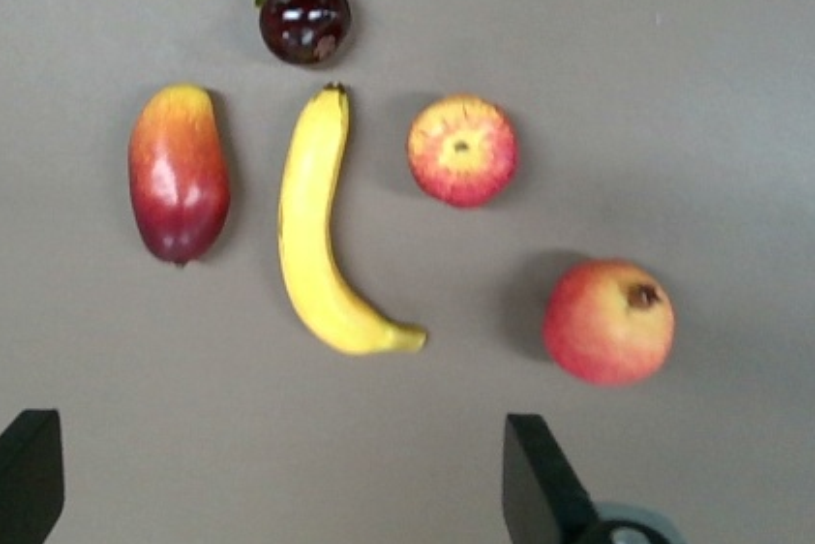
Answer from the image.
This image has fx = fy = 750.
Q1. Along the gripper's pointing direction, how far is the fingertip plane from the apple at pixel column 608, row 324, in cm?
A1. 28.0 centimeters

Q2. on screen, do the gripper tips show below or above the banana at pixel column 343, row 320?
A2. below

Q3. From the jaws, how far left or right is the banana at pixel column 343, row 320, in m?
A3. right: 0.019 meters

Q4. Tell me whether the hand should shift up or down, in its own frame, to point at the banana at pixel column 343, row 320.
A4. down

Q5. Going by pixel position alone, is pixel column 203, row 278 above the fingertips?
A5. yes

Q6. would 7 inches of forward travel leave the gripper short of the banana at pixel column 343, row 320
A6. yes

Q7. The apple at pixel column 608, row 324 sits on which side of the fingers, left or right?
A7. right

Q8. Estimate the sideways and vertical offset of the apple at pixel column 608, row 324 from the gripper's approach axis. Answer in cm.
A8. right: 17.7 centimeters; down: 5.5 centimeters

